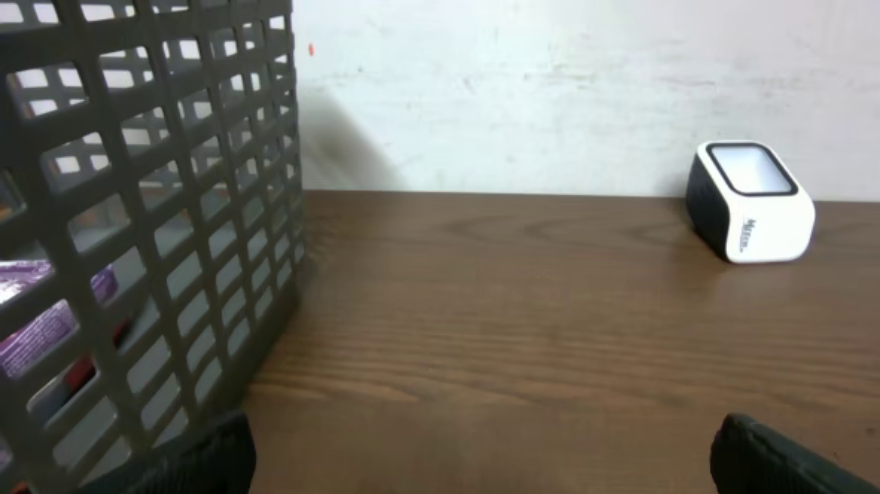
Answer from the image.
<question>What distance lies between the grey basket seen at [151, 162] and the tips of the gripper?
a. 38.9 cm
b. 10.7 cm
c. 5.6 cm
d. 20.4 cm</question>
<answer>d</answer>
